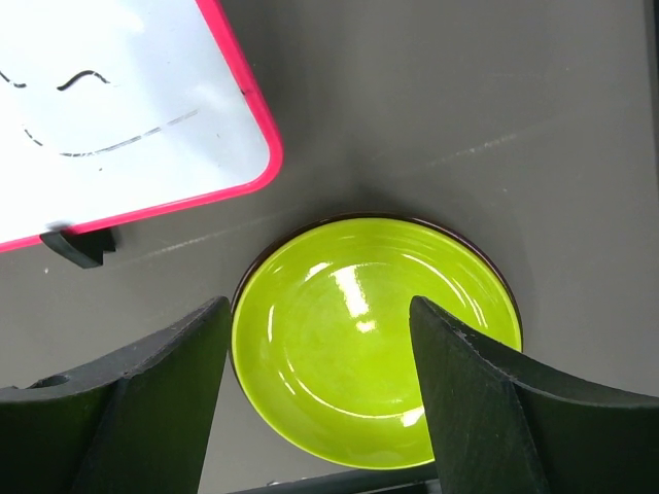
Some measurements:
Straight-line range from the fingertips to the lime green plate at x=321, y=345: 8.8 cm.
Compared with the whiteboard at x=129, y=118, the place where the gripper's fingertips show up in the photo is lower.
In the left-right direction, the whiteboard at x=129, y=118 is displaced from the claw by 7.3 cm left.
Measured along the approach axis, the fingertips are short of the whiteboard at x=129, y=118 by 5.7 cm.
